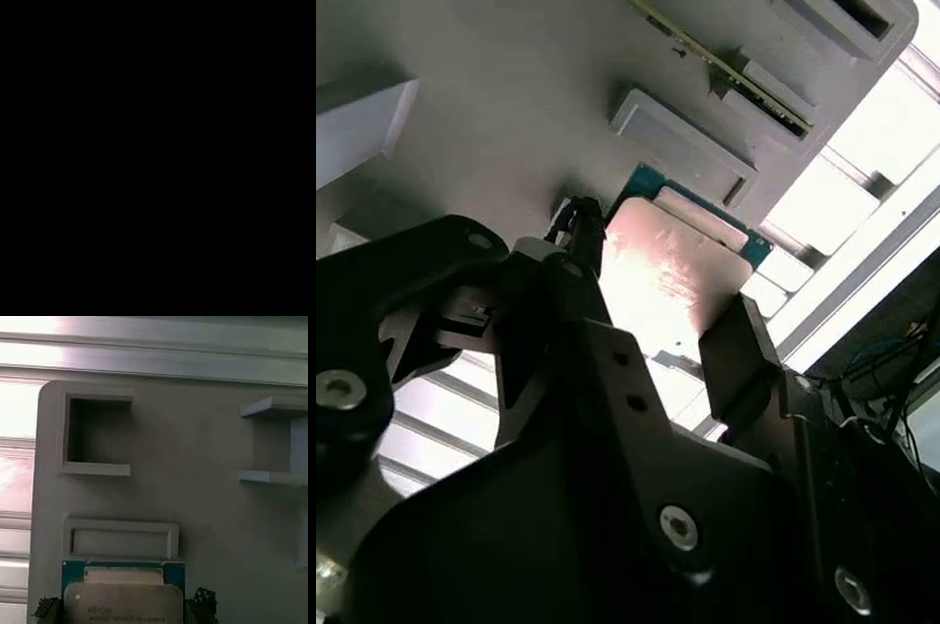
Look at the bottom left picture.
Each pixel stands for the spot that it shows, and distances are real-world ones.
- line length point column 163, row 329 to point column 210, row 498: 96mm.
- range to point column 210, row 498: 233mm.
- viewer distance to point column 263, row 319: 242mm.
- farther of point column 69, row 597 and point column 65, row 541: Point column 65, row 541.
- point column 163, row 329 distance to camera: 234mm.
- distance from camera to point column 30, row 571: 221mm.
